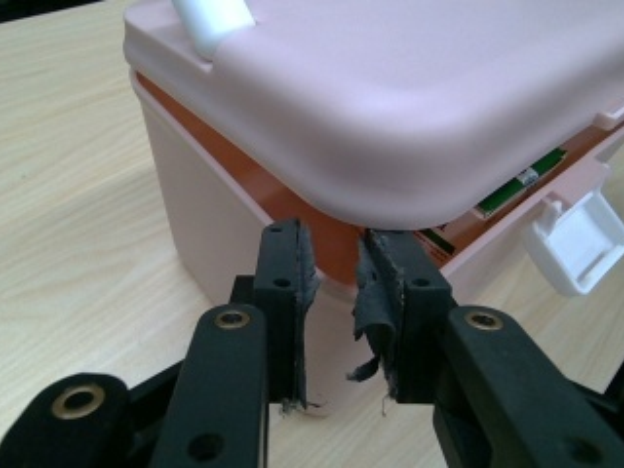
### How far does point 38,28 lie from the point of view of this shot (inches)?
It's roughly 17.1 in from the lens.

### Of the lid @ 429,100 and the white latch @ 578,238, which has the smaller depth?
I'd say the lid.

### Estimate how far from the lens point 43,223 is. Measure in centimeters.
Maybe 27.4 cm.

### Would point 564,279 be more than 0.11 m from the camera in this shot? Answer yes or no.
Yes

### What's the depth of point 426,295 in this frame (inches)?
It's about 3.0 in away.

